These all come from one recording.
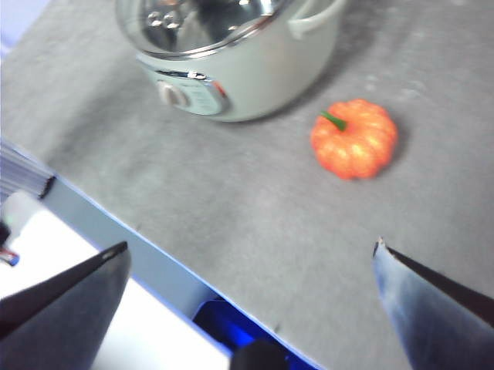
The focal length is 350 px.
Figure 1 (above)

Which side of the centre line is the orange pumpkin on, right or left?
right

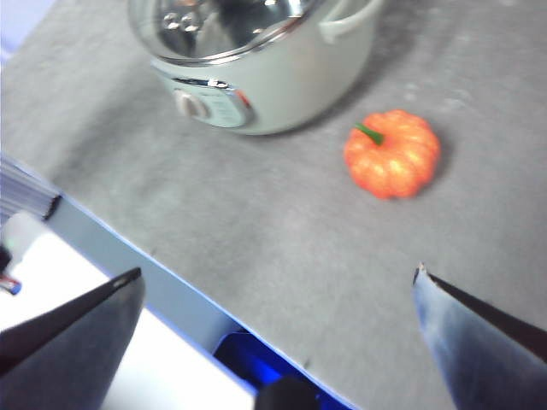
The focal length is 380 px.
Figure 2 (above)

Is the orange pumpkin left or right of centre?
right

